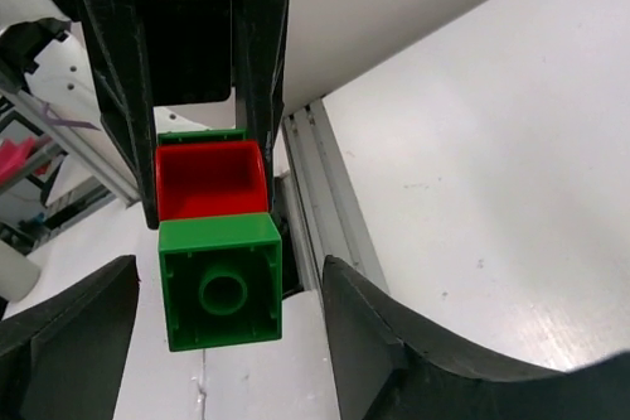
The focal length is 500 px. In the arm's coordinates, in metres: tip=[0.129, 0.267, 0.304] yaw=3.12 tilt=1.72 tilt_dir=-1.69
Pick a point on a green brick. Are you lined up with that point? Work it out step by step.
Green brick: pixel (221, 262)
Where the gripper would land if lowered vertically: (228, 266)
Error right in the image ≈ 0.007 m
Error up in the image ≈ -0.012 m
Image right, in the arm's axes = (cos(yaw), sin(yaw)) = (cos(3.12), sin(3.12)) = (-1.000, 0.022)
Image up, in the arm's axes = (-sin(yaw), cos(yaw)) = (-0.022, -1.000)
Move = error right · image right + error up · image up = 0.007 · (-1.000, 0.022) + (-0.012) · (-0.022, -1.000) = (-0.007, 0.012) m
Goal = tip + move = (0.129, 0.267) + (-0.007, 0.012) = (0.122, 0.279) m
Distance to move = √((-0.007)² + 0.012²) = 0.014 m
Lined up (within 0.02 m)? 0.014 < 0.02, so yes
